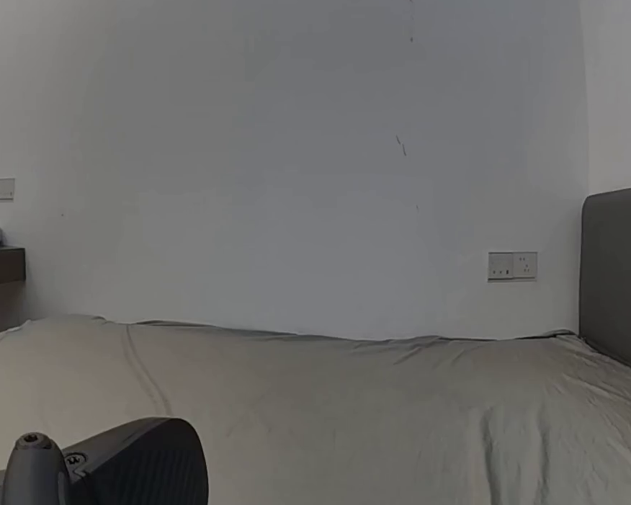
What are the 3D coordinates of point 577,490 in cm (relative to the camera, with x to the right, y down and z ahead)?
(34.8, 36.3, 44.5)

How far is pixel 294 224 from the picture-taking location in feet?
4.569

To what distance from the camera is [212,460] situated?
2.076ft

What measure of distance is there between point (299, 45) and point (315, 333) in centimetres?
100.6

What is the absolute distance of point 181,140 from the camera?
144.8 cm

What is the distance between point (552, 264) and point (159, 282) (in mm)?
1425

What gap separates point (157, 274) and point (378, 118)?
0.977 meters

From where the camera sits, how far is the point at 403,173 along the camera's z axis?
51.89 inches

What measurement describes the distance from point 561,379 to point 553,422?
0.248 metres

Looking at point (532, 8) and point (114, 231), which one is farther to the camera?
point (114, 231)

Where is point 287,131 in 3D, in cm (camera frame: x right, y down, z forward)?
(-10.7, -40.8, 137.7)

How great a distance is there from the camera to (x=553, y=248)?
1.241 meters

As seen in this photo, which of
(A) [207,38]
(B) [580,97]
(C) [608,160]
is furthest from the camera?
(A) [207,38]

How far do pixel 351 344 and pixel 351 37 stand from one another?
1048 mm

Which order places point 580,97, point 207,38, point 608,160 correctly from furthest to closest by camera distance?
point 207,38, point 580,97, point 608,160

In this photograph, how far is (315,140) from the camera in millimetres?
1362

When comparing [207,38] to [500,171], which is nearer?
[500,171]

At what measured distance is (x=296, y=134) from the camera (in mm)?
1372

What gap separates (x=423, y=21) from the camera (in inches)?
49.99

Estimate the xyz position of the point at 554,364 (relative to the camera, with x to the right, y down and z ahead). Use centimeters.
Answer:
(64.3, 32.9, 97.6)

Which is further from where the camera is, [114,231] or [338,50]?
[114,231]

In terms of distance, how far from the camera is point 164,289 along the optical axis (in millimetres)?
1495

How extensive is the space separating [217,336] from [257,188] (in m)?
0.516
